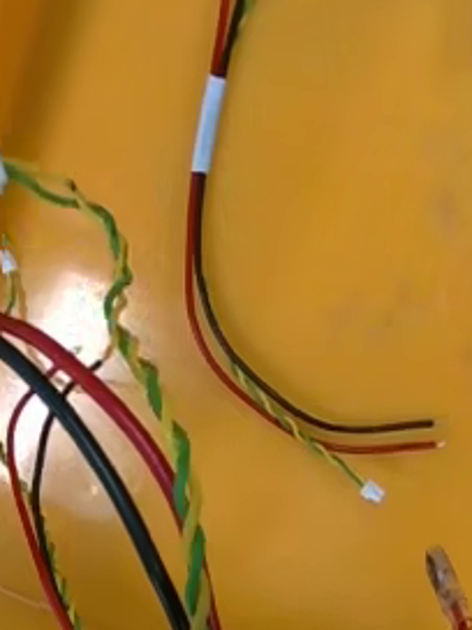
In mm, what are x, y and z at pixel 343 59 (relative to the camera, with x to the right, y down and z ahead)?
(25, -59, 219)

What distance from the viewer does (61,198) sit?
0.236 m

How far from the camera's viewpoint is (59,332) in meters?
0.250

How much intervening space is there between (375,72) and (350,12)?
0.048 ft

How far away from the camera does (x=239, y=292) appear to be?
0.239 m

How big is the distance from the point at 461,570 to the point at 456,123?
122 millimetres

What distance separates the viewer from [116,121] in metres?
0.232

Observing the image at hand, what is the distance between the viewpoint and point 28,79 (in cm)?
23.1

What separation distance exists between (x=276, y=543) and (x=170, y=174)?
107 millimetres

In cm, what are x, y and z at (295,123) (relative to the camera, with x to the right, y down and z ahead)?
(1.4, -4.6, 22.5)

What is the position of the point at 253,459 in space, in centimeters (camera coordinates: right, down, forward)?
(0.5, 4.0, 25.2)

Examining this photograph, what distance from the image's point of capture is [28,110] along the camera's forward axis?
9.20 inches

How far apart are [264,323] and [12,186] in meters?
0.074

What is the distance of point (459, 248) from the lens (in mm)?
227

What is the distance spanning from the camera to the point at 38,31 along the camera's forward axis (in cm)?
22.7

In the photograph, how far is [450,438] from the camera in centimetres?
24.2
